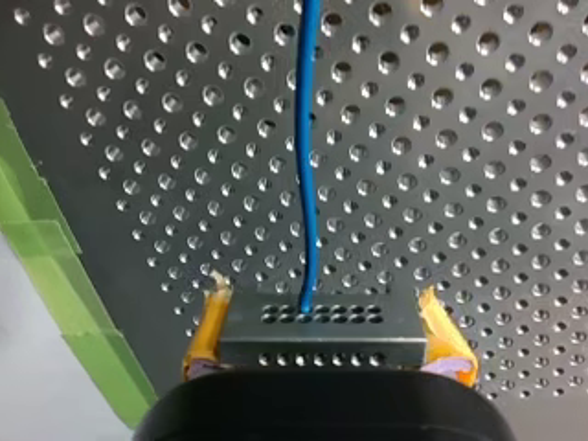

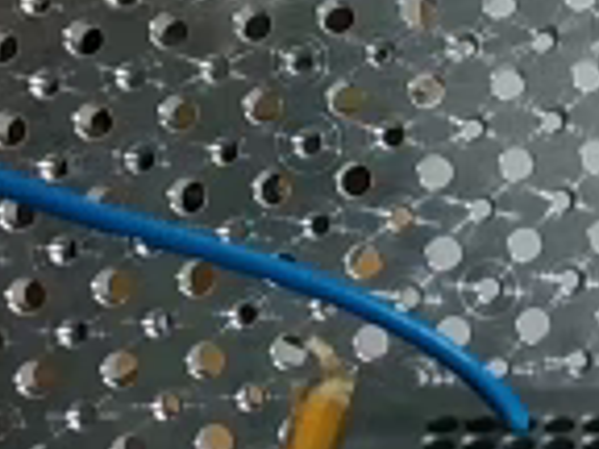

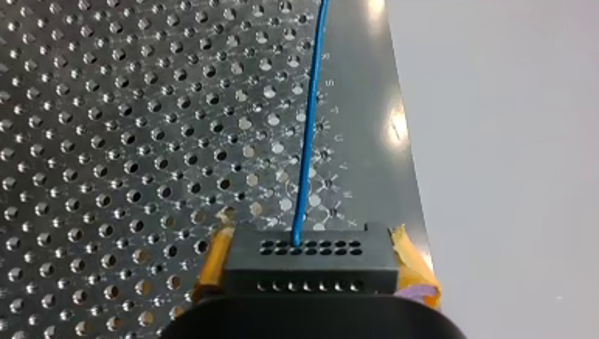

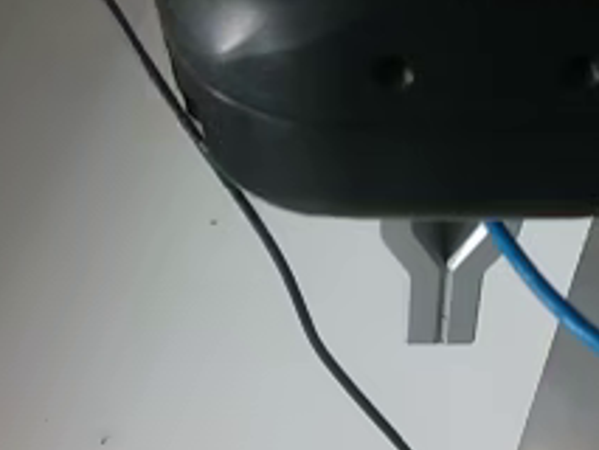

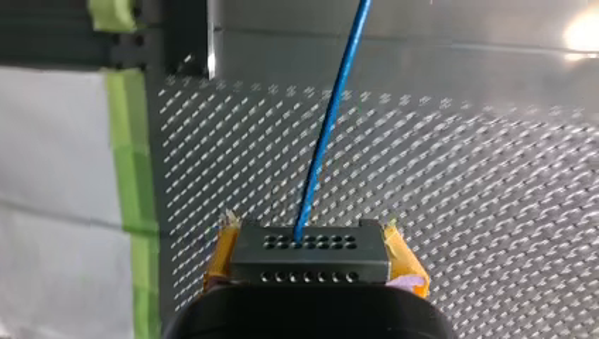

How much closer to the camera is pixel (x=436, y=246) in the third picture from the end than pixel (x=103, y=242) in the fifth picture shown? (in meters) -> 0.272
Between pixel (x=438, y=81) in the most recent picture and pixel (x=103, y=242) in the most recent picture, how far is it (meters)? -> 0.483
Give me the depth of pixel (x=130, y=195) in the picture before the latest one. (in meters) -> 1.658
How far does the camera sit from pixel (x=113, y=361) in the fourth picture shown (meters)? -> 1.445
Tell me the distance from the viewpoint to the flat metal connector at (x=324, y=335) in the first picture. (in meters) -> 0.110
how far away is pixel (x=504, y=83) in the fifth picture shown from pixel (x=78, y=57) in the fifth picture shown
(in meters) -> 0.467
